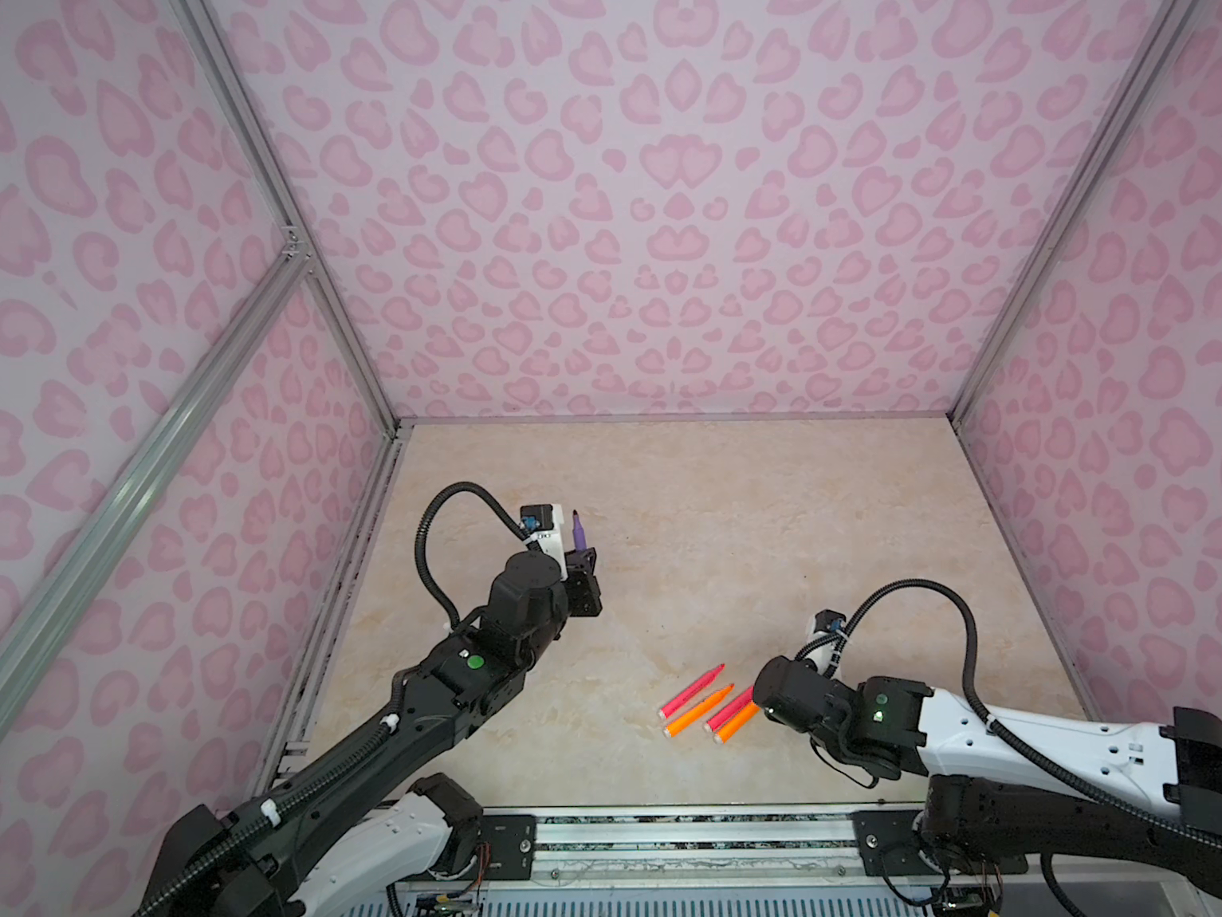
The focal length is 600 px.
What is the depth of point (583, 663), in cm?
90.7
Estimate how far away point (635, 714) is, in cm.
85.6
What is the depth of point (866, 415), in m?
1.262
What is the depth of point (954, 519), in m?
1.070
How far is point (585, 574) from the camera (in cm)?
69.0
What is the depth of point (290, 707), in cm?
91.5
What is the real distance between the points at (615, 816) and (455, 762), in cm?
23.1
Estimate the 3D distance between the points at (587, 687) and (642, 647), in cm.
10.2
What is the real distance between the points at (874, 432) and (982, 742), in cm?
78.8
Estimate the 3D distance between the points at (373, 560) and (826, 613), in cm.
75.3
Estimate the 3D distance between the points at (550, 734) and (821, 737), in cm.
40.1
